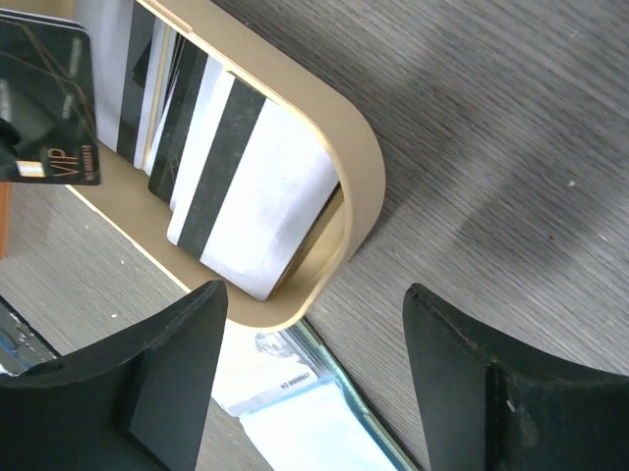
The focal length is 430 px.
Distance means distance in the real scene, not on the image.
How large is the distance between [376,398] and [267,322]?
0.278 ft

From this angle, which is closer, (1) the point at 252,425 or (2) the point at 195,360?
(2) the point at 195,360

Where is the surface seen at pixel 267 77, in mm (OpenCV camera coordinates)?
(-15, -51, 136)

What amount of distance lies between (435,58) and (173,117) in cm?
11.2

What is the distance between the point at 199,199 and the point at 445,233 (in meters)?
0.10

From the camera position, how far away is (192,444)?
0.368ft

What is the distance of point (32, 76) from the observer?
14.0cm

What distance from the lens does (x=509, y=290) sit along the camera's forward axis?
164mm

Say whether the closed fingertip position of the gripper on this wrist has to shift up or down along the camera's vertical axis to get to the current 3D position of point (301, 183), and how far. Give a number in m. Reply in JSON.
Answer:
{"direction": "up", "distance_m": 0.039}

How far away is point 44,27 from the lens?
127 millimetres

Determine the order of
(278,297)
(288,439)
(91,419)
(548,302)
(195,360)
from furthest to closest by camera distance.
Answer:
(288,439) > (278,297) > (548,302) > (195,360) > (91,419)

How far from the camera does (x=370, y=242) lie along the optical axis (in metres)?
0.19

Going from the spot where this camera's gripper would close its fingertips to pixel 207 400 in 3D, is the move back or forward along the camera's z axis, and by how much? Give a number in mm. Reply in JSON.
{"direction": "back", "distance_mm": 23}

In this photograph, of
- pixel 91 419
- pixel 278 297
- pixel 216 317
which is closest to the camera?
pixel 91 419

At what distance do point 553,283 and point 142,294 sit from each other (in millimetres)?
244

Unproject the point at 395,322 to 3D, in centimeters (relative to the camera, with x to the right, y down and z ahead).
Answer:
(3.8, 4.0, 19.6)

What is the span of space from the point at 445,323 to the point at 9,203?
13.66 inches

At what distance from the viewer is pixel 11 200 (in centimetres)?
32.1

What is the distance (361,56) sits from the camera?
0.16m

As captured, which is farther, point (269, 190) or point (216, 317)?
point (269, 190)

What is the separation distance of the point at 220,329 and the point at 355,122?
8.5cm

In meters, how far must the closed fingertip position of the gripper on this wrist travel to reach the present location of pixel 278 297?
0.04

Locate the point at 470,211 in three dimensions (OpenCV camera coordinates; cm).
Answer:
(5.9, -0.9, 15.9)

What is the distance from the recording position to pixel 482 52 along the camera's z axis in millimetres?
137

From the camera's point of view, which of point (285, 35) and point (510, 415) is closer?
point (510, 415)

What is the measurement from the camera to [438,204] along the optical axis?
0.16m

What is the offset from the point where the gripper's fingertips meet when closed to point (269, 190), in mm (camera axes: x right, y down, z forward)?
(-16, -37, 12)
